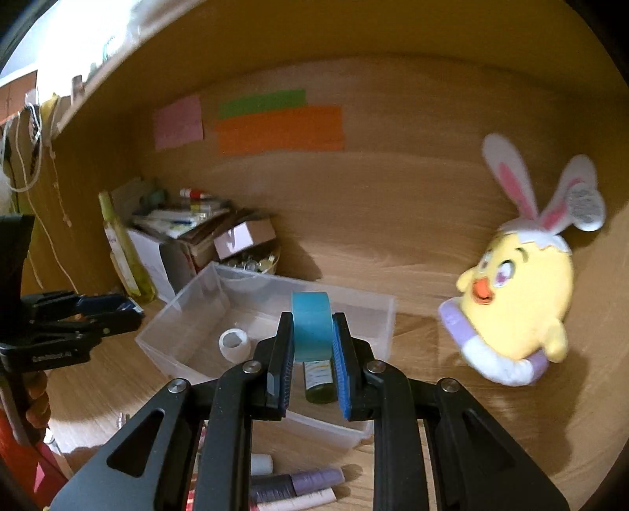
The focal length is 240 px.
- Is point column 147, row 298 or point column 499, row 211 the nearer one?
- Point column 499, row 211
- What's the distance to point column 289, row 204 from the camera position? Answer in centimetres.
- 36.5 centimeters
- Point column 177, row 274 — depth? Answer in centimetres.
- 34.0 centimeters
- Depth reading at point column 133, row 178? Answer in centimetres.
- 42.7 centimeters
